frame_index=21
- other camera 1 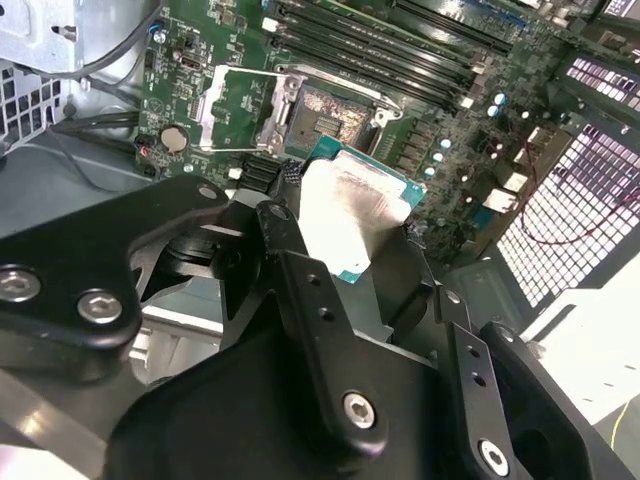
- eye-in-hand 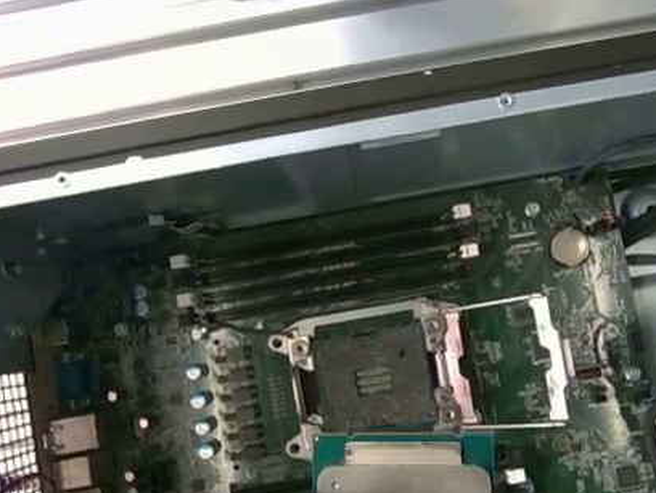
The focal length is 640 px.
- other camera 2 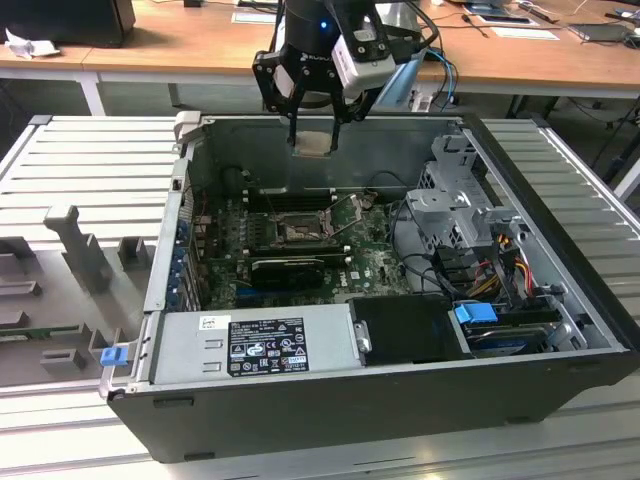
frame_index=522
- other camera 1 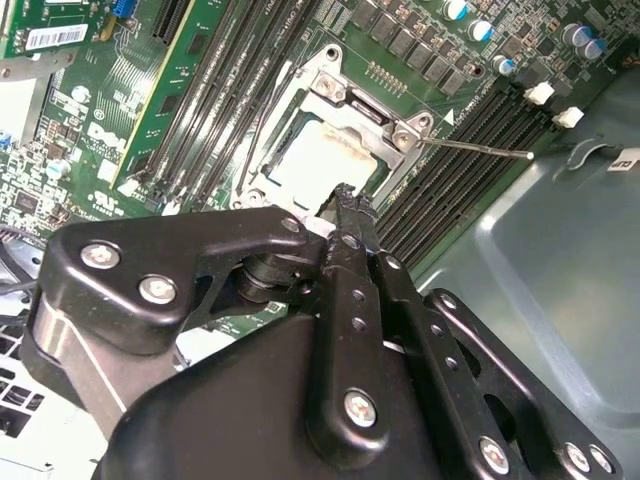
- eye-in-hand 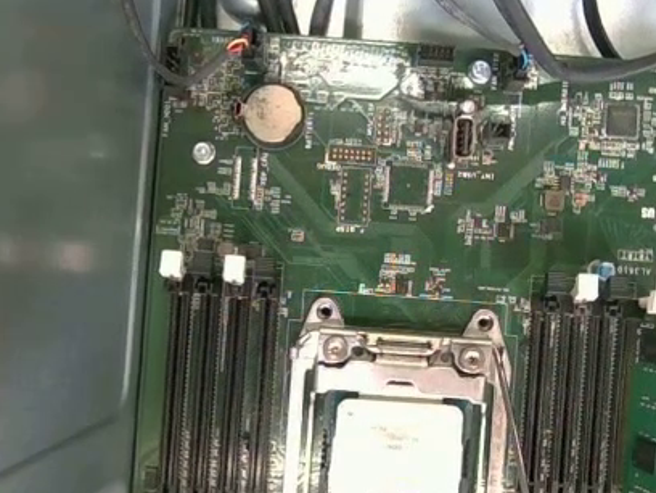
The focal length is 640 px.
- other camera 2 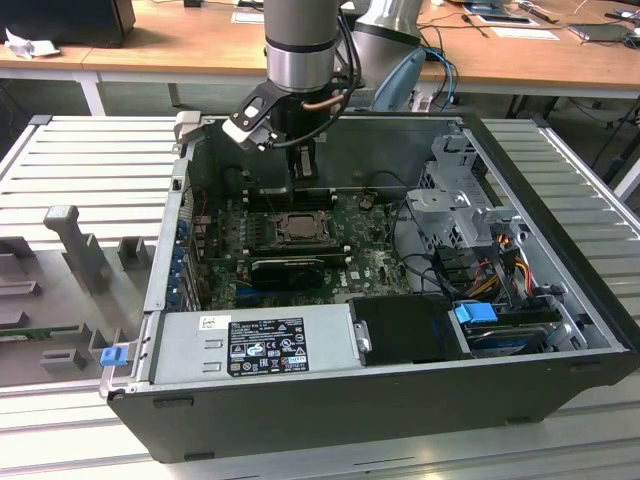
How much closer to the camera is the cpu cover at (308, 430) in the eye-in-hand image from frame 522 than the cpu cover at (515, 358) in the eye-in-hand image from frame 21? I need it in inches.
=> 4.5 in.
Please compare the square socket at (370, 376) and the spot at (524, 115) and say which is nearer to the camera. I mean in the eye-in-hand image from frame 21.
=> The spot at (524, 115).
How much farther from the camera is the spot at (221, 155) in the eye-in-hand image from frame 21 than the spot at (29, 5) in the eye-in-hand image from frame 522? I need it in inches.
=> 2.0 in.
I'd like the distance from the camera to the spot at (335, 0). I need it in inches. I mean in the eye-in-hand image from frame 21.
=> Around 15.2 in.
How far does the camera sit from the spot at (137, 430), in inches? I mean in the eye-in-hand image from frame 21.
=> Around 13.2 in.
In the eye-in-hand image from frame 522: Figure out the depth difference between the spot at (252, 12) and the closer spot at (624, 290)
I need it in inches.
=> Around 1.7 in.
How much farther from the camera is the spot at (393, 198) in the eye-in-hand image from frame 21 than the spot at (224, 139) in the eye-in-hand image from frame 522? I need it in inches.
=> 4.4 in.
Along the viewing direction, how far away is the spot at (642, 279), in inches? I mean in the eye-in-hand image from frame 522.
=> Around 8.5 in.
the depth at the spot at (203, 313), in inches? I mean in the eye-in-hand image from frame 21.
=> Around 13.3 in.
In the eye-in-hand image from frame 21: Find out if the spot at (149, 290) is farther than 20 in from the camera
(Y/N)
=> N.
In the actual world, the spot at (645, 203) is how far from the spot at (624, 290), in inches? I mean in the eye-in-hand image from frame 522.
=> Around 1.5 in.
